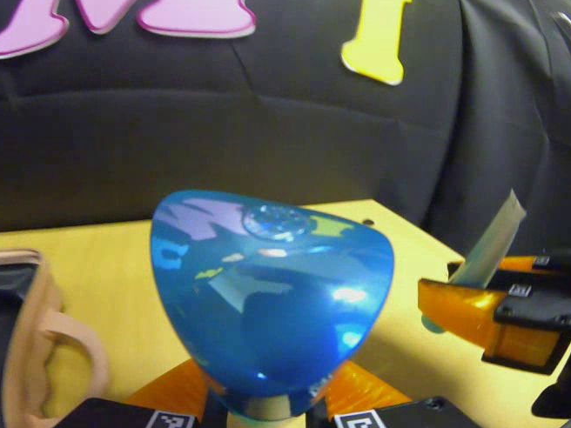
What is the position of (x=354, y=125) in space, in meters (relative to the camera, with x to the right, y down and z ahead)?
(0.113, -0.163, 0.431)

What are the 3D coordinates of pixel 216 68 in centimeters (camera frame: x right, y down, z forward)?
(-8.0, -19.7, 28.7)

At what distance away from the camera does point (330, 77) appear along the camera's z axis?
358 mm

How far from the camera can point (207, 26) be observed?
0.804ft

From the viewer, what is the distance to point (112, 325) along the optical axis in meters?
0.238

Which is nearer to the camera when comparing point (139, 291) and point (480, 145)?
point (139, 291)

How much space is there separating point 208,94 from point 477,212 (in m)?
0.678

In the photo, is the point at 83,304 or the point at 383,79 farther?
the point at 383,79

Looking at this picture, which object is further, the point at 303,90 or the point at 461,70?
the point at 461,70

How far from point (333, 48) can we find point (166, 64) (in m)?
0.227

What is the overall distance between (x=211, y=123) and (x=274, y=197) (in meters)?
0.178

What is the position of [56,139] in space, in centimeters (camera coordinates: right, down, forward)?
(-27.0, -10.3, 24.0)

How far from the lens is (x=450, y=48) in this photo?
414 mm

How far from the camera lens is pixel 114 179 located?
0.315 metres

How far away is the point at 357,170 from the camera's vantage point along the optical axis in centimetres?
49.9

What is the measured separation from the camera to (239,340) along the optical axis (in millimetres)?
51

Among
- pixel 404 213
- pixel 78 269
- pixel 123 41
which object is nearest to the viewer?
pixel 123 41

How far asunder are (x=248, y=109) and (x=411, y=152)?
361 millimetres

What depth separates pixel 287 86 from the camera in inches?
13.44

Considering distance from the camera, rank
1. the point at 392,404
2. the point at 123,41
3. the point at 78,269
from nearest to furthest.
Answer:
1. the point at 392,404
2. the point at 123,41
3. the point at 78,269

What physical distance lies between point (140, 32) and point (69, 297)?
36.1 centimetres

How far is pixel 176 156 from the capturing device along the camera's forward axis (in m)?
0.339

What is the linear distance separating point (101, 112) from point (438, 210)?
768mm
